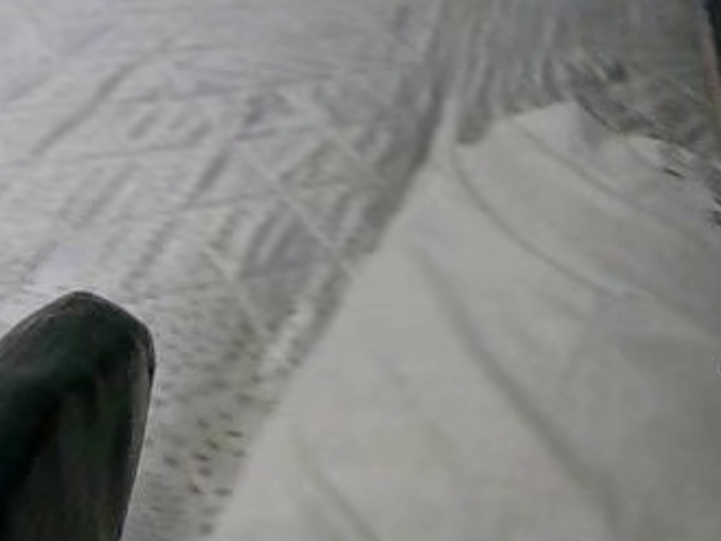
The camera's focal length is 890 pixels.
**Question:** What is the depth value of the spot at pixel x=473, y=47?
A: 38 cm
B: 64 cm
C: 106 cm
**Answer:** C

**Question:** What's the front-to-back distance from the spot at pixel x=295, y=412 to the spot at pixel x=148, y=293, relative to the camera?
A: 21 cm
B: 11 cm
**Answer:** A

**Question:** Is the spot at pixel x=157, y=146 in excess of 200 cm from the lens?
A: Yes
B: No
**Answer:** B

**Question:** How far off is the spot at pixel x=148, y=293 from the spot at pixel x=73, y=330?
A: 128 cm
B: 58 cm
**Answer:** B

**Question:** please estimate depth for the spot at pixel x=190, y=188
A: 77 cm
B: 40 cm
C: 21 cm
**Answer:** A

**Question:** what depth is the spot at pixel x=660, y=381 at
A: 188 cm
B: 88 cm
C: 41 cm
**Answer:** C

**Question:** Depth reading at the spot at pixel x=73, y=330?
A: 5 cm
B: 9 cm
**Answer:** B

